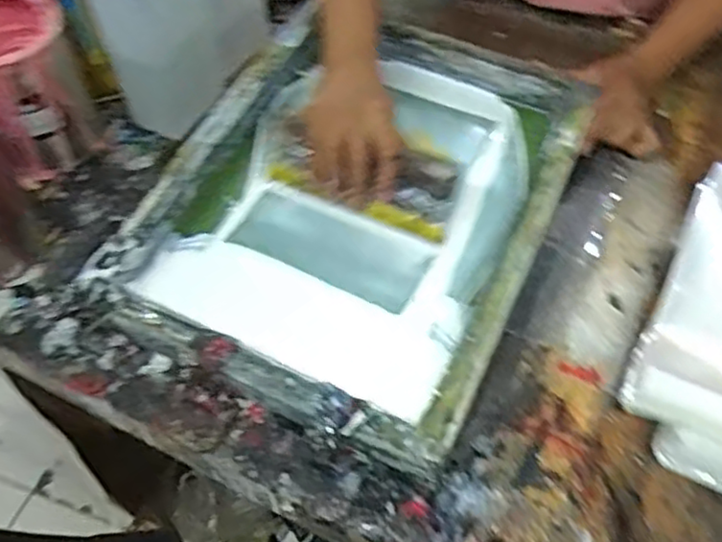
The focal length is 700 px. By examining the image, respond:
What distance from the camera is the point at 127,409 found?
62.1cm

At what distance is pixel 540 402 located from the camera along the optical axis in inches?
23.59

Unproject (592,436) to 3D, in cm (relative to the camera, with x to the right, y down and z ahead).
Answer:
(19.5, 14.0, 58.2)

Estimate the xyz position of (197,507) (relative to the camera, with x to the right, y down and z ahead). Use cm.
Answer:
(-28.5, 41.7, 126.5)

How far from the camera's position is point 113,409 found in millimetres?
625

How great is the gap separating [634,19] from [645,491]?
61.9 cm

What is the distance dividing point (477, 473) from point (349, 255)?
0.783ft

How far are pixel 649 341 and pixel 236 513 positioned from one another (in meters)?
0.856

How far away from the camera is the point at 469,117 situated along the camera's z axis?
76.8 cm

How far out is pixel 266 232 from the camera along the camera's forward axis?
28.01 inches

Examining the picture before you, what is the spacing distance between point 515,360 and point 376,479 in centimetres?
16.2

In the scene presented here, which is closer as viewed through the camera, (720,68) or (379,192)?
(379,192)

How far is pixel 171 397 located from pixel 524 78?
0.494 meters

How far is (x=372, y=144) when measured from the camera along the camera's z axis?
0.635 meters

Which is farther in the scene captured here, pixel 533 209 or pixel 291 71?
pixel 291 71

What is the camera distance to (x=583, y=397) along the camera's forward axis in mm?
600

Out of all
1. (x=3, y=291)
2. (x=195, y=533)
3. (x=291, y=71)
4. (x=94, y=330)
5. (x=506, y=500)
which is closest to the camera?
(x=506, y=500)

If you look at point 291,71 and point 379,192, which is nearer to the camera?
point 379,192

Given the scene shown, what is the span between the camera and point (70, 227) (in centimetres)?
72.9

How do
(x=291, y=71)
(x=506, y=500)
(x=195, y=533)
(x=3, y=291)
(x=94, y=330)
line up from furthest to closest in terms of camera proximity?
(x=195, y=533) > (x=291, y=71) > (x=3, y=291) > (x=94, y=330) > (x=506, y=500)

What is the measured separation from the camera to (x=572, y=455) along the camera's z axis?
57.3 centimetres

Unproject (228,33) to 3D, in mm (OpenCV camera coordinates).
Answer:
(-147, -266, 789)

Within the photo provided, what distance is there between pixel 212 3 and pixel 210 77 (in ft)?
0.351
